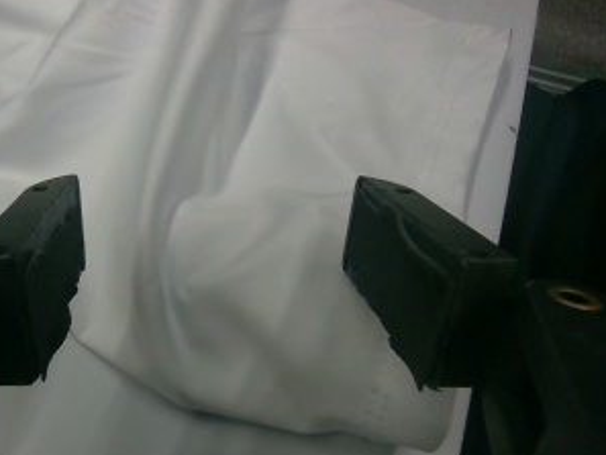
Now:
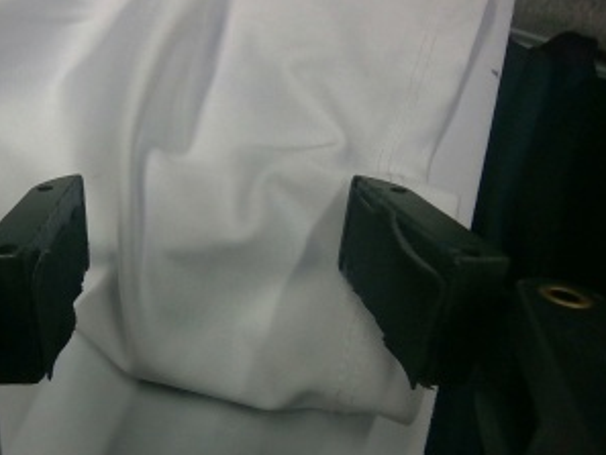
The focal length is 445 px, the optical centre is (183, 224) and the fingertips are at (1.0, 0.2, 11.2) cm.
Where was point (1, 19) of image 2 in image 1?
[54, 92]
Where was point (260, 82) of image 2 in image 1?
[290, 139]
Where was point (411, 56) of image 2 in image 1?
[430, 115]
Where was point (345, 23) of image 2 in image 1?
[372, 86]
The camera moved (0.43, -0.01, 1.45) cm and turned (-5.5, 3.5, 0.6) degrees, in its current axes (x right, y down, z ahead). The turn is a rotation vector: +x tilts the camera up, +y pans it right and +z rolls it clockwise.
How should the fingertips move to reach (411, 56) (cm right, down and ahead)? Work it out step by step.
Same point in image 1: (430, 115)
Lens distortion: small, but the shift is too small to rely on once the turn is undone
Depth ~ 14.3 cm
Right of the camera = (x - centre x) * depth / focal length = (411 - 183) * 14.3 / 445 = 7.3 cm
Down from the camera = (y - centre y) * depth / focal length = (56 - 224) * 14.3 / 445 = -5.4 cm
From the fingertips = (right, down, depth) - fingertips = (7.3, -5.4, 14.3) - (1.0, 0.2, 11.2) = (6.3, -5.6, 3.1) cm
Would the fingertips close on that exact spot? no
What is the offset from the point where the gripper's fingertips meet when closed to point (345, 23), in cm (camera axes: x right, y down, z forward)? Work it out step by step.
Same point in image 1: (372, 86)
Lens distortion: small
Without the rotation = (372, 86) rotated by (5.5, -3.5, -0.6) degrees = (345, 40)
Shift in y = 40 - 23 = 17 px
Pixels from centre = 40 - 224 = -184 px
Depth = (focal length * move down - pixels from centre * move ahead) / shift = (445 * (-0.01) - (-184) * 1.45) / 17 = (-4.45 - (-266.8)) / 17 = 262.35 / 17 = 15.4 cm
Right of the camera = (x - centre x) * depth / focal length = (345 - 183) * 15.4 / 445 = 5.6 cm
Down from the camera = (y - centre y) * depth / focal length = (23 - 224) * 15.4 / 445 = -7.0 cm
From the fingertips = (right, down, depth) - fingertips = (5.6, -7.0, 15.4) - (1.0, 0.2, 11.2) = (4.6, -7.2, 4.2) cm
Would the fingertips close on that exact spot? no
